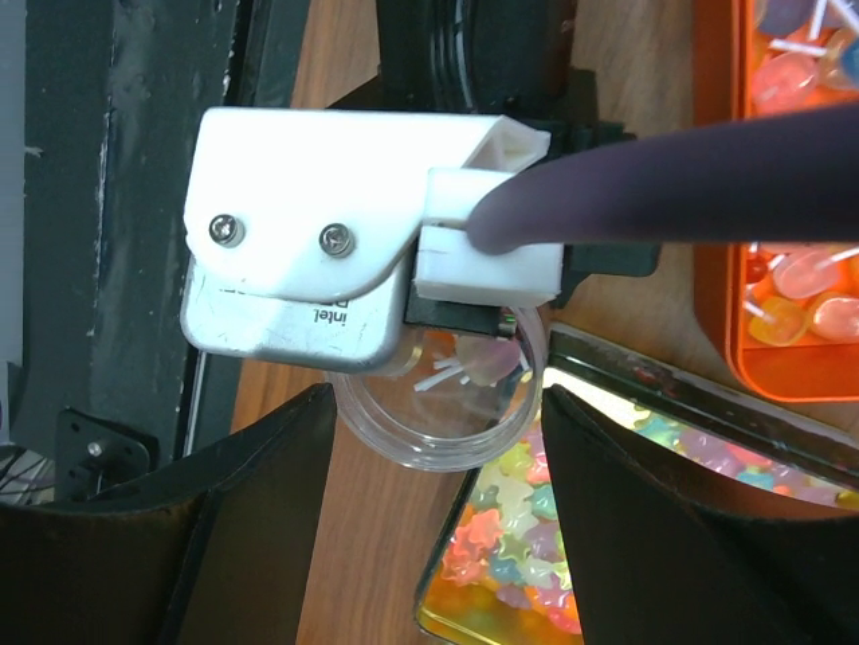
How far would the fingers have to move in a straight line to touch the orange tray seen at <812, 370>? 6.4 inches
